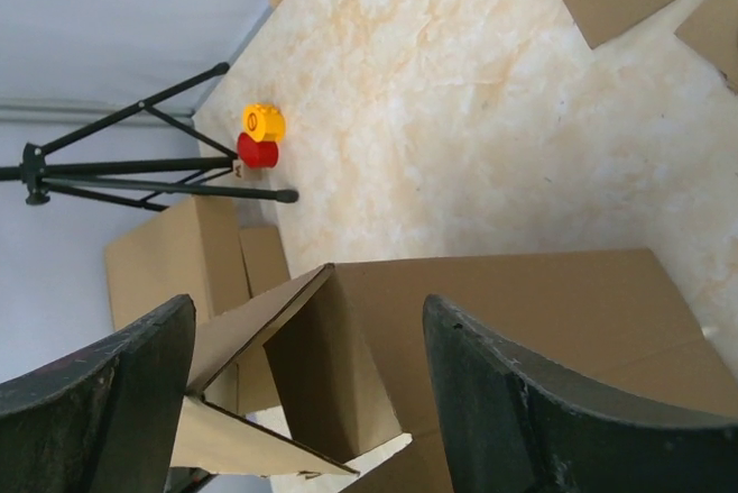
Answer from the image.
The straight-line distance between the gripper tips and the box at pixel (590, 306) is 0.17 metres.
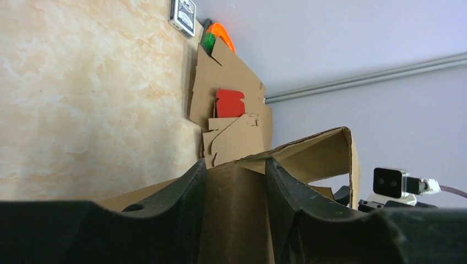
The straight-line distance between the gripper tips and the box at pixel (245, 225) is 0.04 metres.
